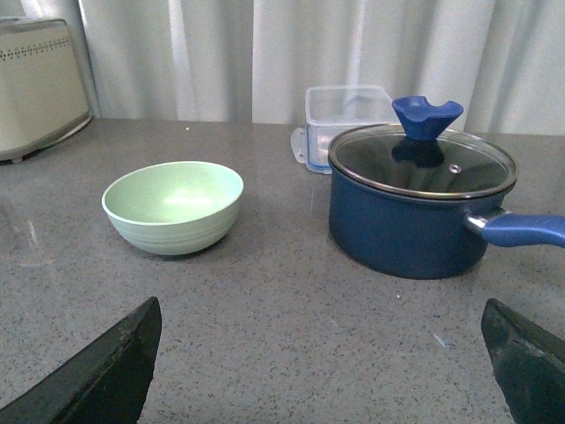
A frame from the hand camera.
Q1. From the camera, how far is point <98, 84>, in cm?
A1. 75.9cm

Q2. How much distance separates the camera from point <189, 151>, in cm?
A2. 64.1cm

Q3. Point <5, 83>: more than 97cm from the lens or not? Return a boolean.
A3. False

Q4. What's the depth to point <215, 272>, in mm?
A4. 368mm

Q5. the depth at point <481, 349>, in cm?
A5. 28.8cm

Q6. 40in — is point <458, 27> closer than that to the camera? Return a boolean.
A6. True

